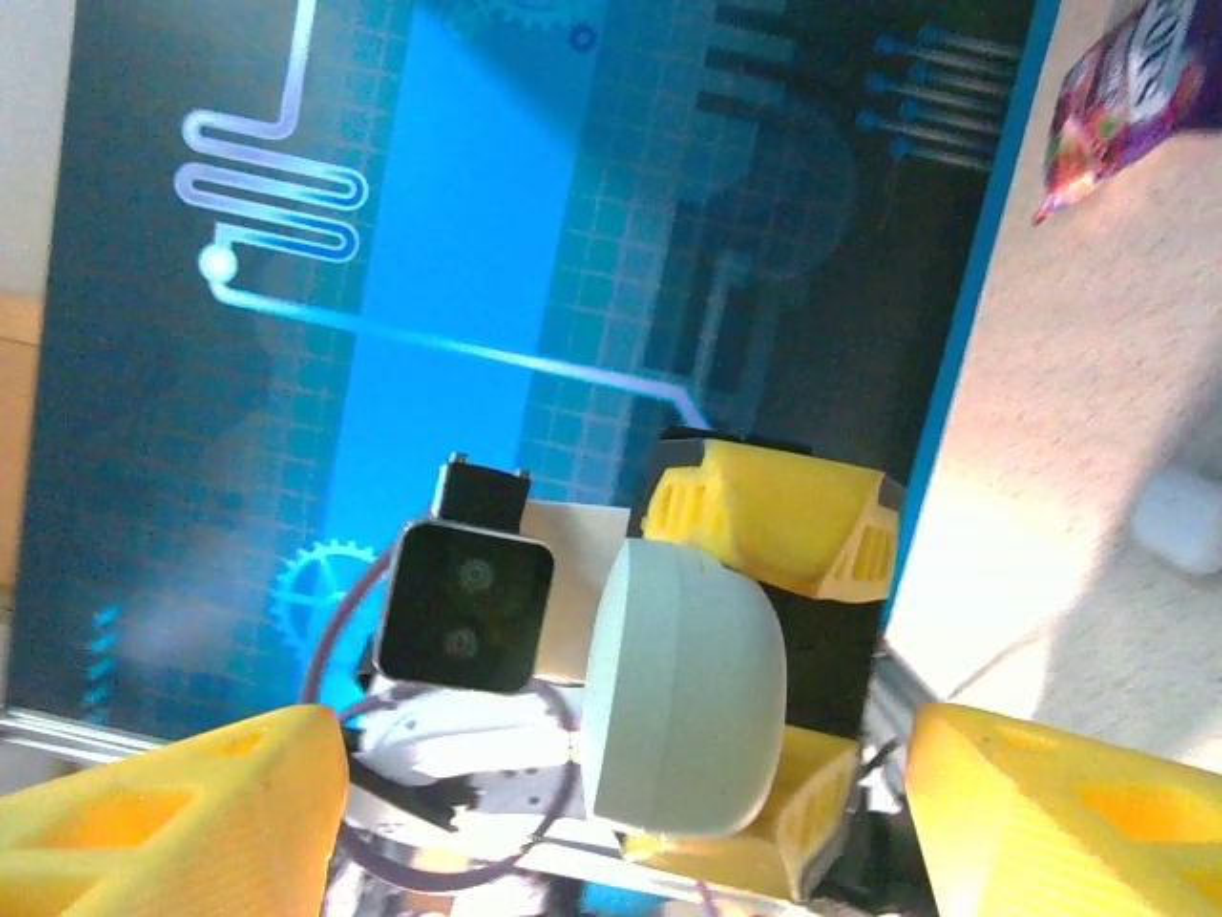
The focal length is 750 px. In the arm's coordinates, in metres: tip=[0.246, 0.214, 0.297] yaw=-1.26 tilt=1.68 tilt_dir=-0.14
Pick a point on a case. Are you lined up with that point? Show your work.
Case: at (690, 688)
Going straight down, the gripper lands at: (668, 754)
Gap right in the picture ≈ 0.007 m
Gap up in the picture ≈ 0.005 m
Picture right, in the arm's axes = (cos(yaw), sin(yaw)) = (cos(-1.26), sin(-1.26)) = (0.306, -0.952)
Picture up, in the arm's axes = (-sin(yaw), cos(yaw)) = (0.952, 0.306)
Move = gap right · picture right + gap up · picture up = 0.007 · (0.306, -0.952) + 0.005 · (0.952, 0.306) = (0.007, -0.005) m
Goal = tip + move = (0.246, 0.214) + (0.007, -0.005) = (0.253, 0.209) m
Distance to move = √(0.007² + (-0.005)²) = 0.009 m
Lined up (within 0.02 m)? 0.009 < 0.02, so yes
